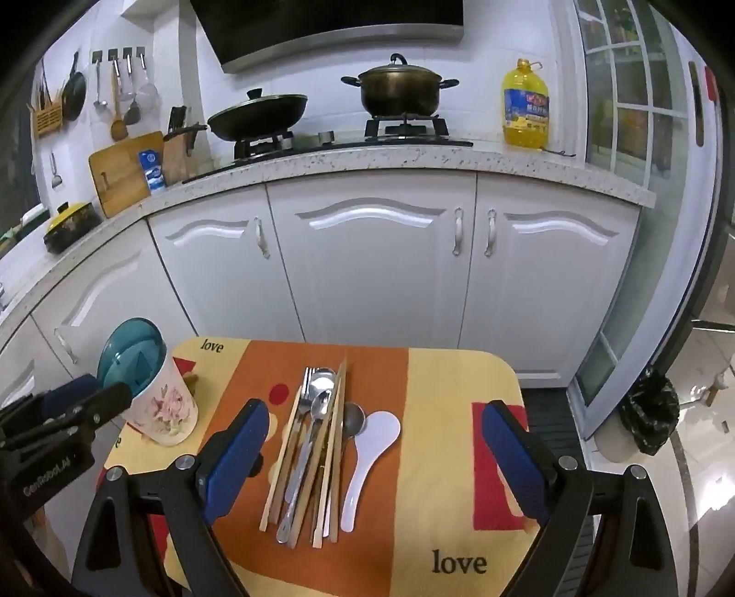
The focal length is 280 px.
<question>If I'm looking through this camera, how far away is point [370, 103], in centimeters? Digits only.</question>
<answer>60</answer>
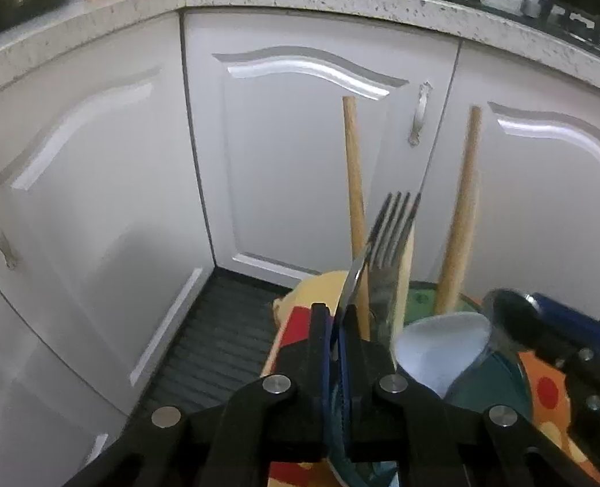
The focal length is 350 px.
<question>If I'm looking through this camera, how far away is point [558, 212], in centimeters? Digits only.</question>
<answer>51</answer>
